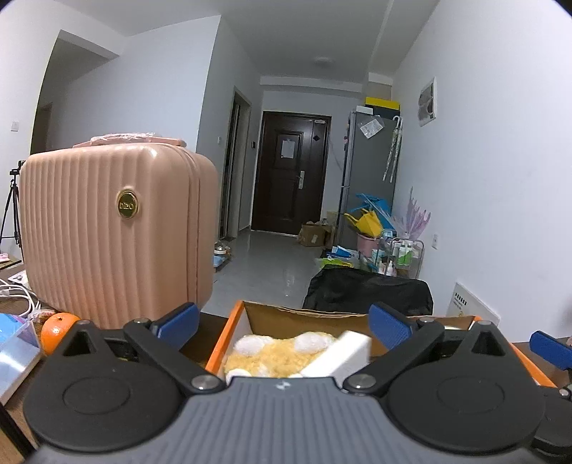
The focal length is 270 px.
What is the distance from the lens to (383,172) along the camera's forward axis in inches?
101.84

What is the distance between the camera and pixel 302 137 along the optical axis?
4.294m

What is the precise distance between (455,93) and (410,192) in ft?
3.318

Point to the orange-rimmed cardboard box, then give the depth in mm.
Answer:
(218,343), 210 mm

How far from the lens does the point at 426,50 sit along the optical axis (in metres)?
1.571

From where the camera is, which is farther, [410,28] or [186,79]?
[186,79]

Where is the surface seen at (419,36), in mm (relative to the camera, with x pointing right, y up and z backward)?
(1240, 1870, -1699)

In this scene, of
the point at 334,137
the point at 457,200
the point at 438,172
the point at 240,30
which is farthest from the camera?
the point at 334,137

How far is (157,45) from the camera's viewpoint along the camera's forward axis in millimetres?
2119

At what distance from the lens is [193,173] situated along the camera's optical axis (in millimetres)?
261

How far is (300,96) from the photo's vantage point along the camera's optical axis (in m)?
4.089

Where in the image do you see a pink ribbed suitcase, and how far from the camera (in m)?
[114, 242], 0.229 m

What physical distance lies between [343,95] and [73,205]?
15.021ft

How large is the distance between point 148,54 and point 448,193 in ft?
10.374

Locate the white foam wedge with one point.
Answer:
[340, 357]

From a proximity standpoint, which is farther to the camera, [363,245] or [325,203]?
[325,203]

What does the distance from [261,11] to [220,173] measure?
1.947 m

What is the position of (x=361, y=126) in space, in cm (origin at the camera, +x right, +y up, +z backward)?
(79.5, 115.9, -251.1)

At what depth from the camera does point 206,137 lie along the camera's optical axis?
2.487 m

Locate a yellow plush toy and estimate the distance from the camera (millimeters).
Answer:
(272, 357), 182 millimeters

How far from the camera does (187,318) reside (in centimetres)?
12.2
